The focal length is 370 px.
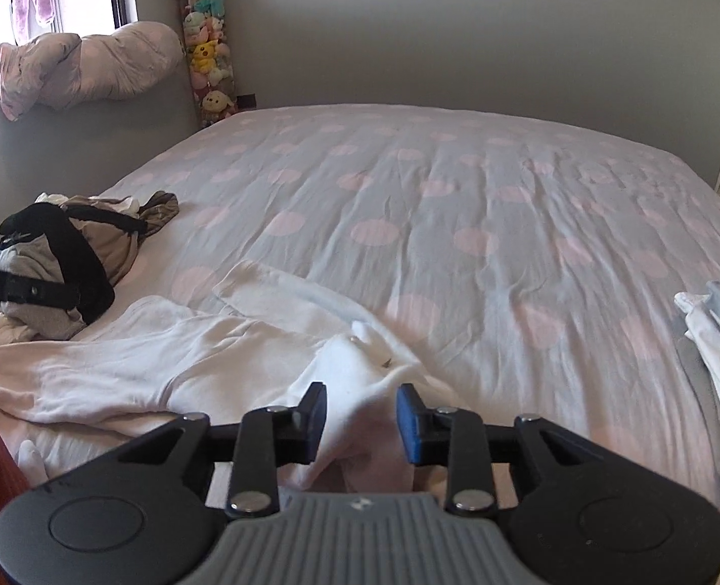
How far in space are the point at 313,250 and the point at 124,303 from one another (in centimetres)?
29.4

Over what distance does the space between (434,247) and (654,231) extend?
1.464ft

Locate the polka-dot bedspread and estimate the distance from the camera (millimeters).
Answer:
(471,204), 617 millimeters

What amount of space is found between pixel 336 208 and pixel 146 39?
1.79 metres

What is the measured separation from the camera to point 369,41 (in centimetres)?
172.7

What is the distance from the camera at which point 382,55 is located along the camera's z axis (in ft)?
5.78

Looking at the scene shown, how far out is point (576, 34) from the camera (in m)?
1.35

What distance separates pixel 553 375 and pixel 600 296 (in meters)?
0.17

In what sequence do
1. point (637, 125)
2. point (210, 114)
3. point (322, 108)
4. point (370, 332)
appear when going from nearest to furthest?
point (370, 332)
point (322, 108)
point (637, 125)
point (210, 114)

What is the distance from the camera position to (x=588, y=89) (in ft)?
4.94

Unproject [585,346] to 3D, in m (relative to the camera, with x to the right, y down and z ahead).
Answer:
(0.253, 0.059, 0.367)

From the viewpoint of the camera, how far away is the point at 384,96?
6.255 ft

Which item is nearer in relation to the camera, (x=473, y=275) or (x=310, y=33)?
(x=473, y=275)

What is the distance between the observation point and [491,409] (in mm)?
323

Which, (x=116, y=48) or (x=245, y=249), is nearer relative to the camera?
(x=245, y=249)

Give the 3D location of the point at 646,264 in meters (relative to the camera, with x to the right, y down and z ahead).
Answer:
(0.452, -0.048, 0.470)

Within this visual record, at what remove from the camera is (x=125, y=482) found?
0.05 m

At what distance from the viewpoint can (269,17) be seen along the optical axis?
174.3cm
